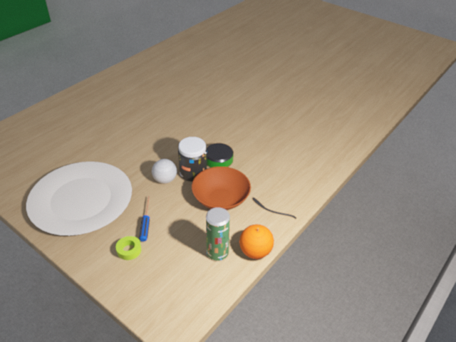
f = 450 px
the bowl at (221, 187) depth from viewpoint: 124cm.
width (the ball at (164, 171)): 6cm.
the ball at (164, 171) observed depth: 121cm.
